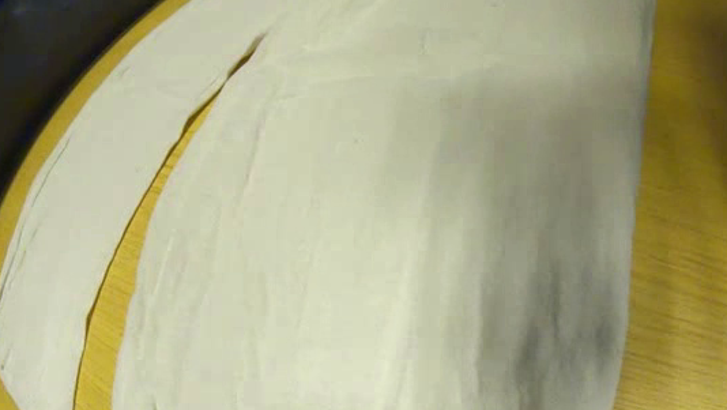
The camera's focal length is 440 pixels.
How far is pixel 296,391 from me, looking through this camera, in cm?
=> approximately 15.1 cm
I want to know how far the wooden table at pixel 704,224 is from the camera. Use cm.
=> approximately 13.0 cm
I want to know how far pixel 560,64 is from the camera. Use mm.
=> approximately 192 mm
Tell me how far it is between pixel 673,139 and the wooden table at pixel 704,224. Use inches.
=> approximately 1.9 in
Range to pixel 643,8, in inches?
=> approximately 8.1 in
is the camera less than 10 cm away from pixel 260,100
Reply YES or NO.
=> NO
